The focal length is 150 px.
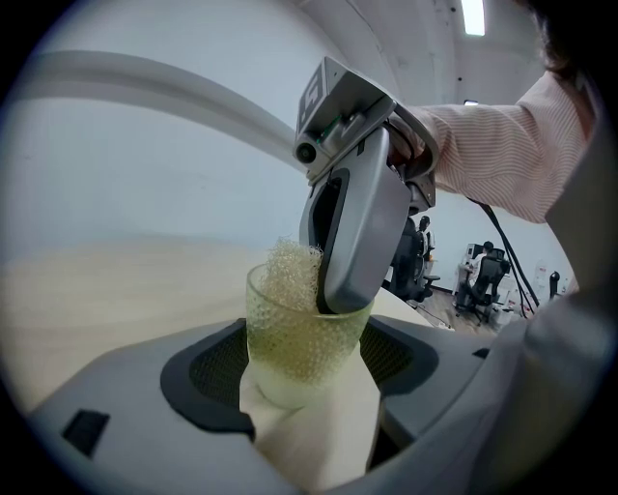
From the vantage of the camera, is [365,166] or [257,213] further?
[257,213]

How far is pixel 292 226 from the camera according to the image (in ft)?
3.630

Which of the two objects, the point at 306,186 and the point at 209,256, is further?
the point at 306,186

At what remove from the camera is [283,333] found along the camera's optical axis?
0.067 meters

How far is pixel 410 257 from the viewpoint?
3.543 feet

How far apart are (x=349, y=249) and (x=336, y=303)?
0.104 ft

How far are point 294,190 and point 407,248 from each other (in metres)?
1.036

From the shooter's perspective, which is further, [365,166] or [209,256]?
[209,256]

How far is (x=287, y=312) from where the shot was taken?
0.066 m

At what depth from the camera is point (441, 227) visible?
235.6 centimetres

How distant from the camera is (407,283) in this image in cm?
110.2

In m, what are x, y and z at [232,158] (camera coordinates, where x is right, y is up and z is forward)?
(-0.399, 0.466, 0.656)

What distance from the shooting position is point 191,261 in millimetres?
321

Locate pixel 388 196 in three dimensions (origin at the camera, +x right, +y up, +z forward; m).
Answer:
(0.050, 0.030, 0.081)

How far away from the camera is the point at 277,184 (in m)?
0.919

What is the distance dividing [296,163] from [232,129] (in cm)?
50.6

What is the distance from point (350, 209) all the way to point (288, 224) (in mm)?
1008

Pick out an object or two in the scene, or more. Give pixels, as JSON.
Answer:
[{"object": "scrubber", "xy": [290, 273]}, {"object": "translucent yellow-green cup", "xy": [307, 341]}]
